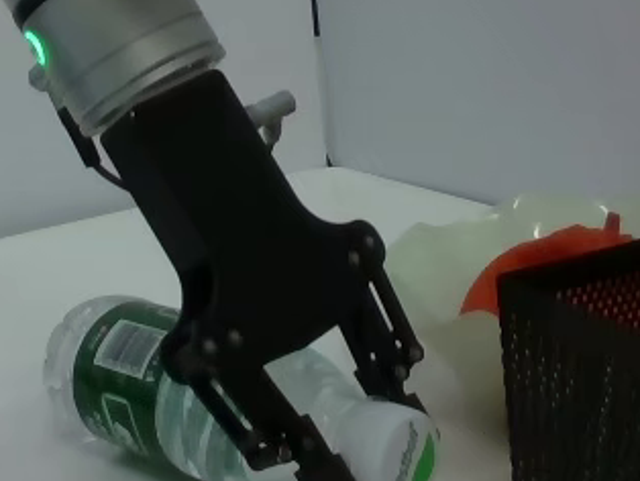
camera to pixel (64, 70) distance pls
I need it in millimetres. About 378 millimetres from the camera.
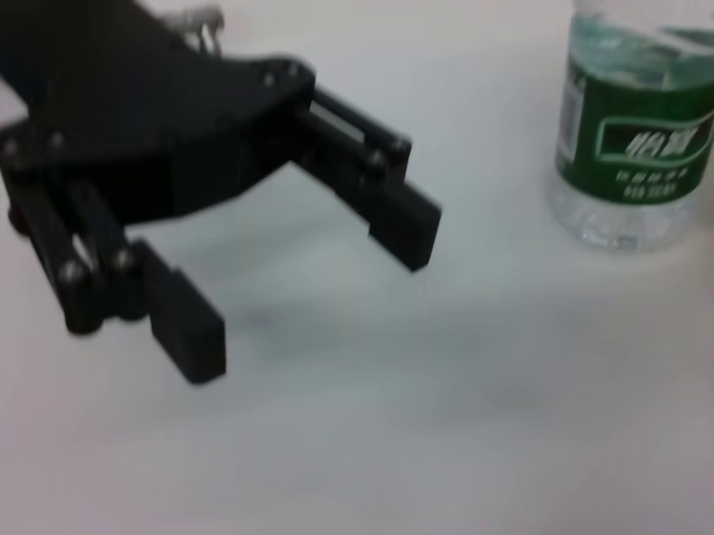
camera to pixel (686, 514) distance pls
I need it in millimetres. About 210 millimetres from the camera.
